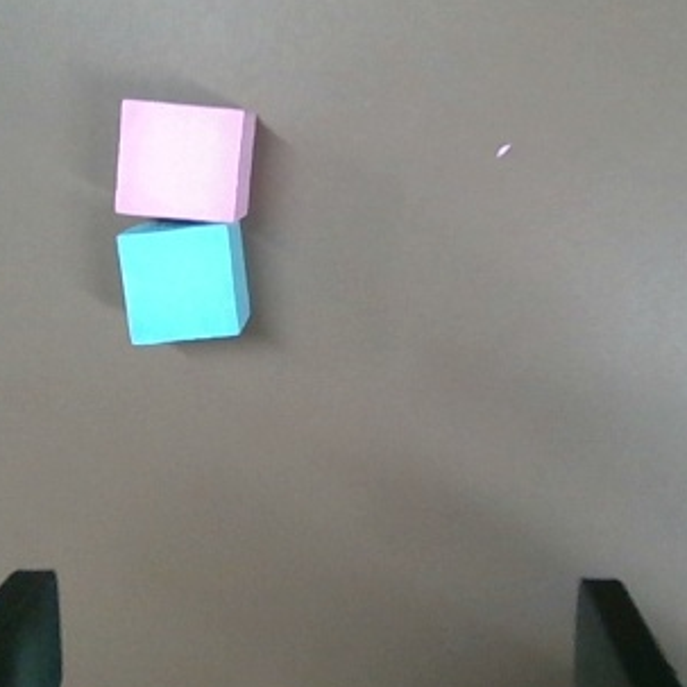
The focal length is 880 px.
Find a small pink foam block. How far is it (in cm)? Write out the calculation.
Location: (182, 168)
Opposite edges: (119, 156), (250, 168)
Apparent size = √((250 - 119)² + (168 - 156)²) = 132 px
Actual size ≈ 6.8 cm
Distance from the camera = focal length · actual size / apparent size = 880 · 6.8 / 132 = 45.3 cm
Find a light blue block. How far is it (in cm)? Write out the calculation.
Location: (182, 270)
Opposite edges: (124, 286), (243, 274)
Apparent size = √((243 - 124)² + (286 - 274)²) = 120 px
Actual size ≈ 6.4 cm
Distance from the camera = focal length · actual size / apparent size = 880 · 6.4 / 120 = 46.9 cm
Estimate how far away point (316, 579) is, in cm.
56.5
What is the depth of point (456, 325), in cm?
54.1
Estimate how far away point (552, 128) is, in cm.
52.2
